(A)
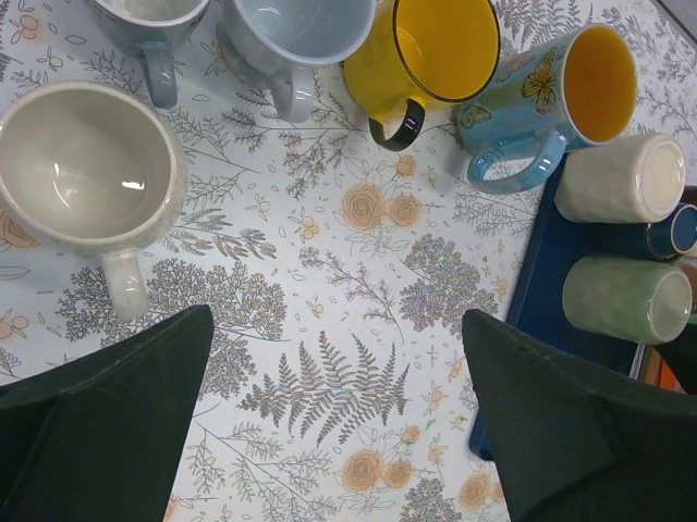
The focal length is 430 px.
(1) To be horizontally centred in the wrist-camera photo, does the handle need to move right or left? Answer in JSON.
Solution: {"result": "right"}
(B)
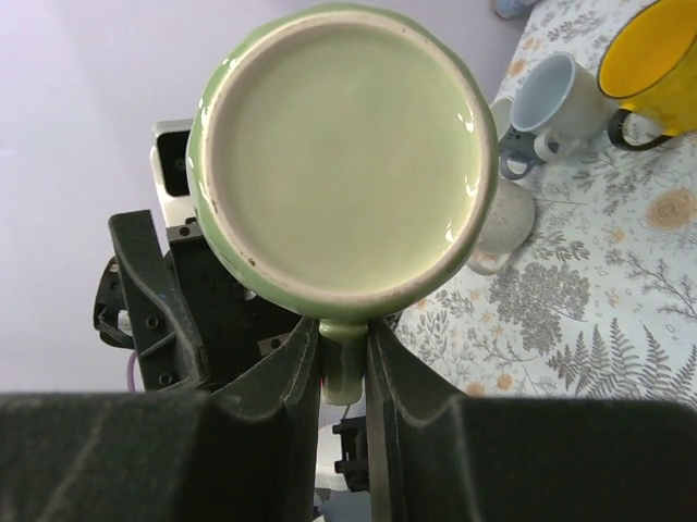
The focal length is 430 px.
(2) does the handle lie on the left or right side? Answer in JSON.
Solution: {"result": "right"}
